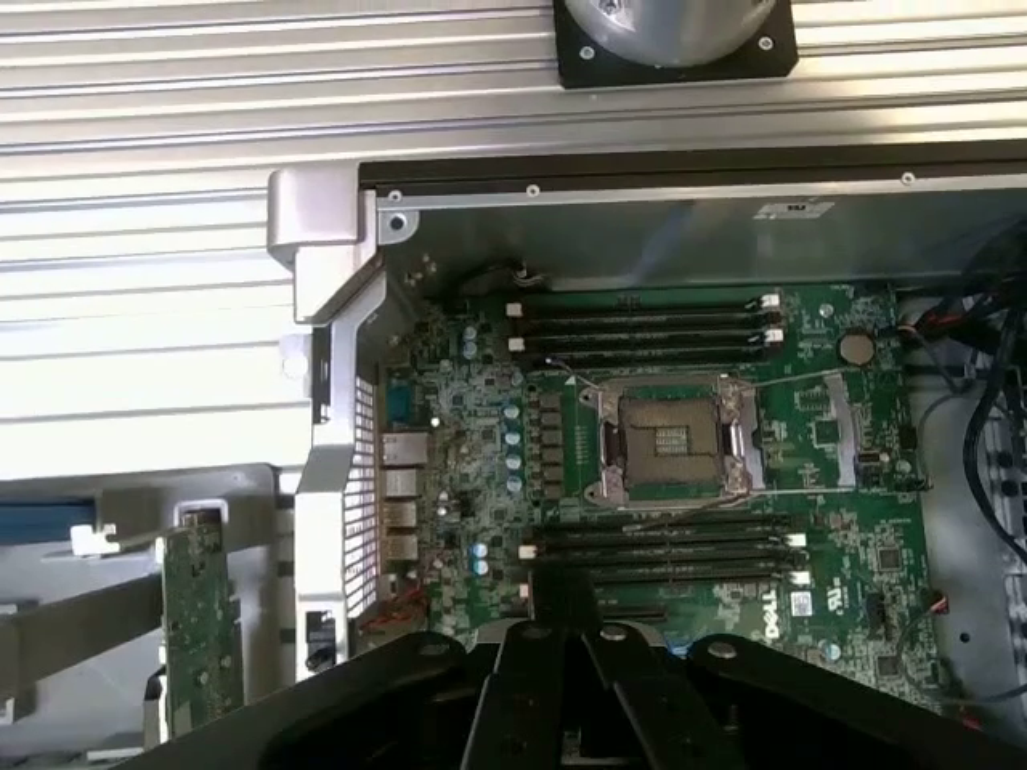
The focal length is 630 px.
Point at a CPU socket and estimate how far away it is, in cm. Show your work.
Pixel: (676, 433)
Endpoints: (598, 445), (755, 437)
Size in pixels = sqrt((755 - 598)^2 + (445 - 437)^2) = 157 px
Actual size ≈ 8.9 cm
Depth = focal length * actual size / size in pixels = 630 * 8.9 / 157 = 35.7 cm
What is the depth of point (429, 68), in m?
0.406
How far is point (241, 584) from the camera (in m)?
0.373
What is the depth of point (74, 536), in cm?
25.8
